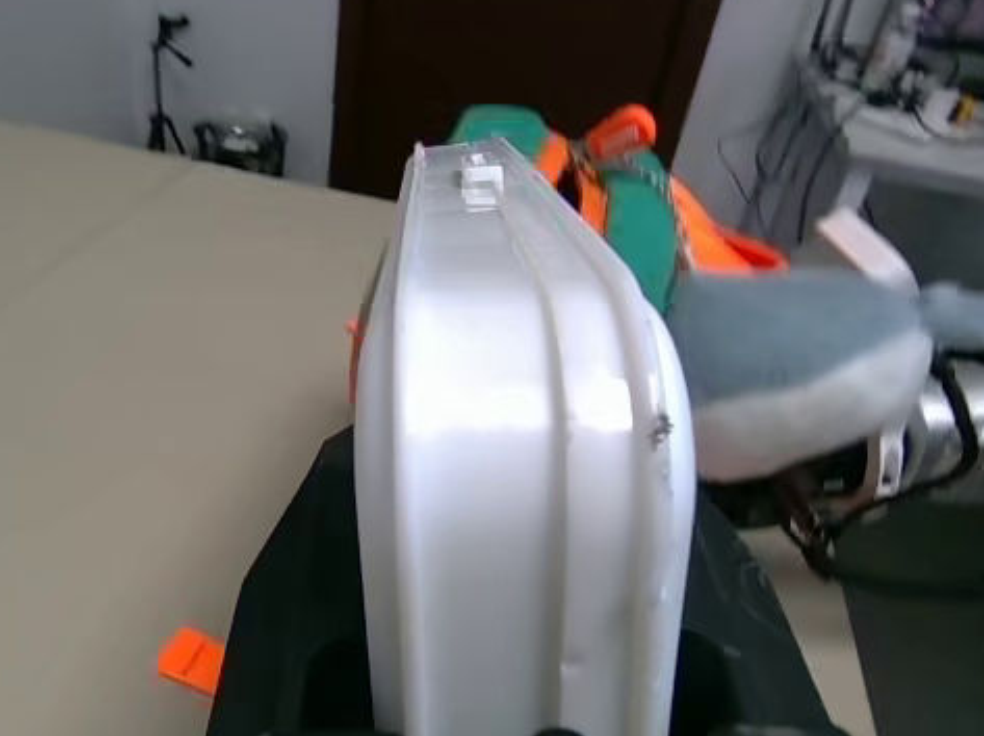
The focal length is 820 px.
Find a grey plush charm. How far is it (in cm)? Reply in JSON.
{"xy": [806, 360], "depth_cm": 24.3}
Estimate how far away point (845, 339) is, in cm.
24.3
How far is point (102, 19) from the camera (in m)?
2.306
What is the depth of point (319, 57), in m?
2.297
